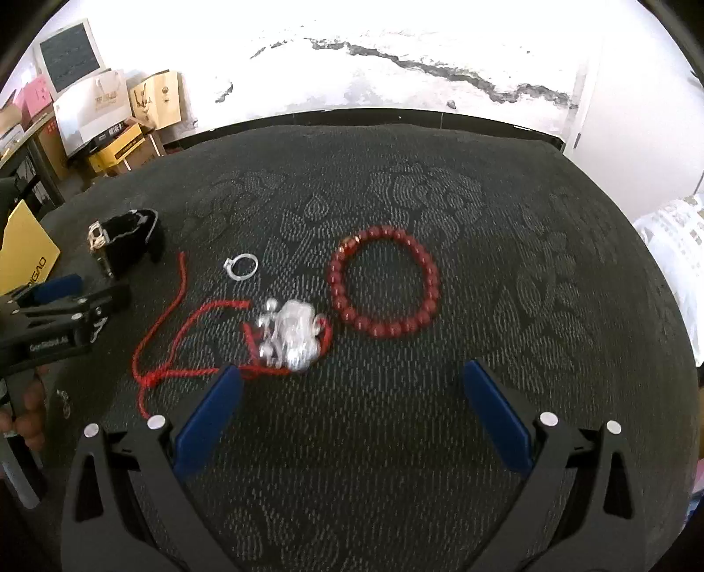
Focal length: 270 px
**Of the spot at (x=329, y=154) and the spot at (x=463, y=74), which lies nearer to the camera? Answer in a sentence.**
In this photo, of the spot at (x=329, y=154) and the spot at (x=463, y=74), the one closer to the camera is the spot at (x=329, y=154).

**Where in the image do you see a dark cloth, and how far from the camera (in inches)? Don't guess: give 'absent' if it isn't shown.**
(x=528, y=264), 6 in

